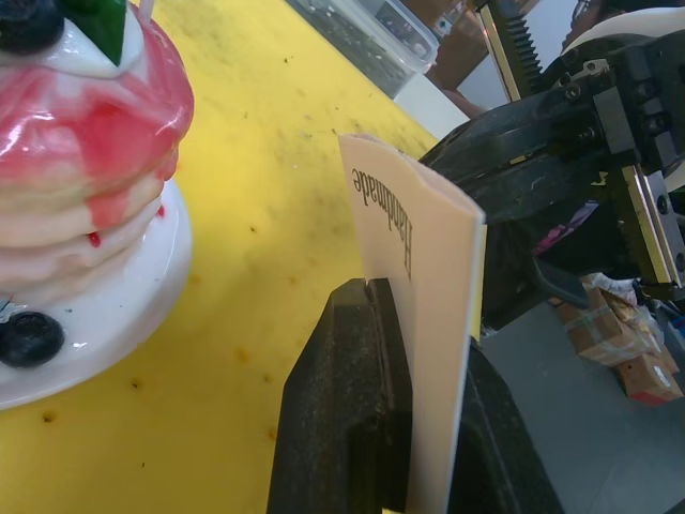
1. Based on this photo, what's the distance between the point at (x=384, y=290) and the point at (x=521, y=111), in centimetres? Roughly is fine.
about 8 centimetres
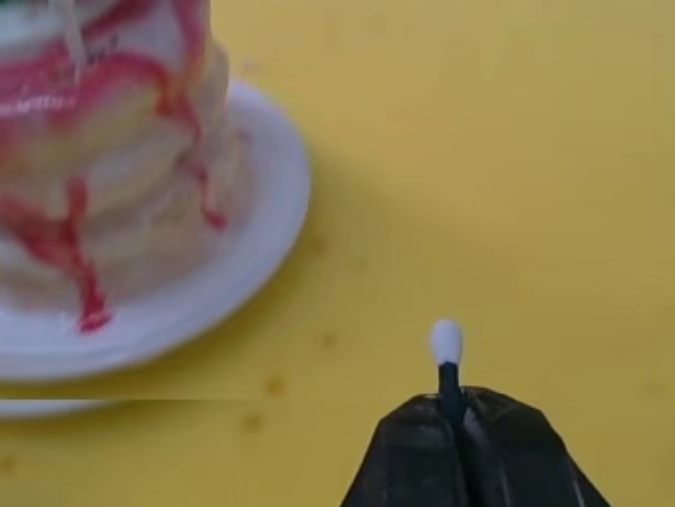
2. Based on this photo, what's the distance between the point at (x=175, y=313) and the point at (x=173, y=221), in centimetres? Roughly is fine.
about 2 centimetres
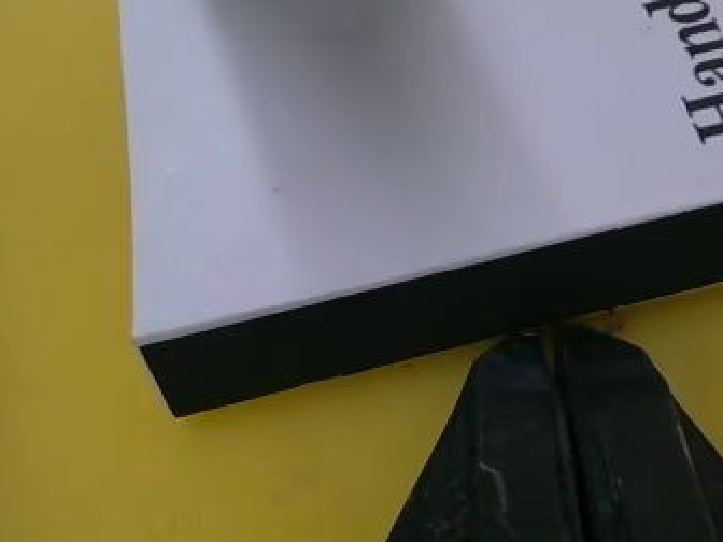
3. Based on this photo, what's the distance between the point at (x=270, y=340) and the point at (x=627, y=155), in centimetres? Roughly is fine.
about 5 centimetres
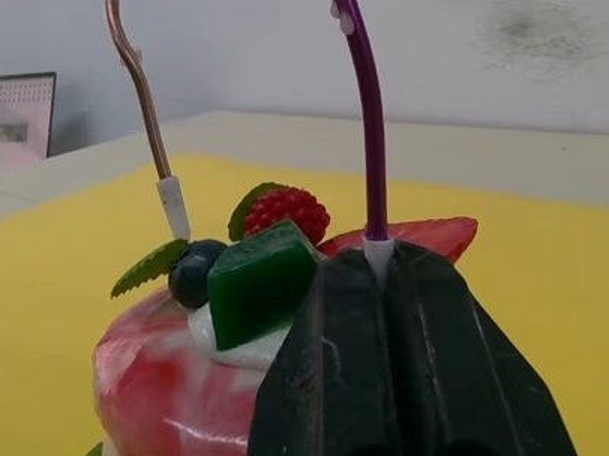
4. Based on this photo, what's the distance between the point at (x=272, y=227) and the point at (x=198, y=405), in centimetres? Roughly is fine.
about 4 centimetres
